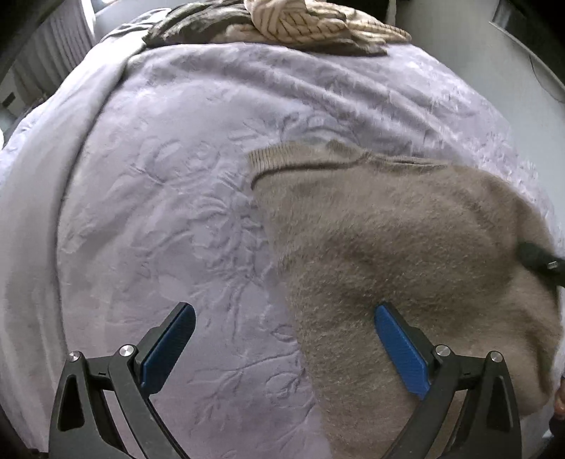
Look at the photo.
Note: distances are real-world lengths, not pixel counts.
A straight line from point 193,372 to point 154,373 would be 6.7 cm long.
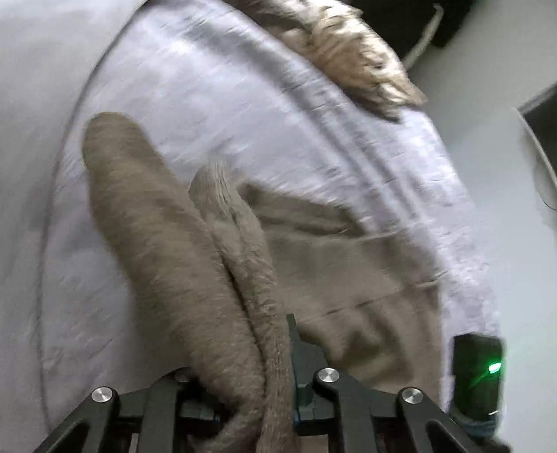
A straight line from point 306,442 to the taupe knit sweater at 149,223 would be 17.9 cm long.
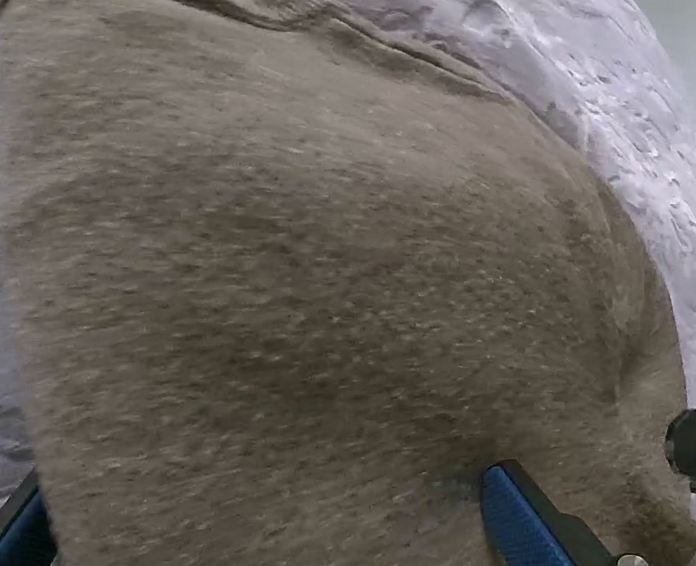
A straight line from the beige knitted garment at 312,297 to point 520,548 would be 7.0 cm long.
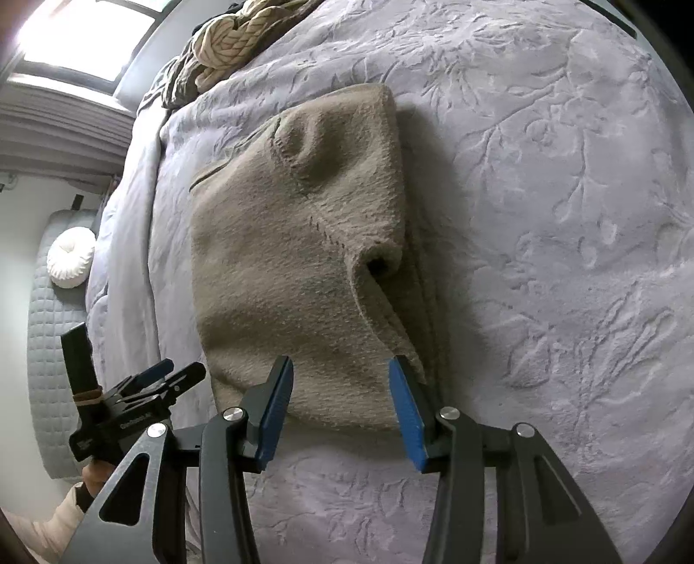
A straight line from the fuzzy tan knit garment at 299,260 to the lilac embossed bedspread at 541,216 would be 13.7 cm long.
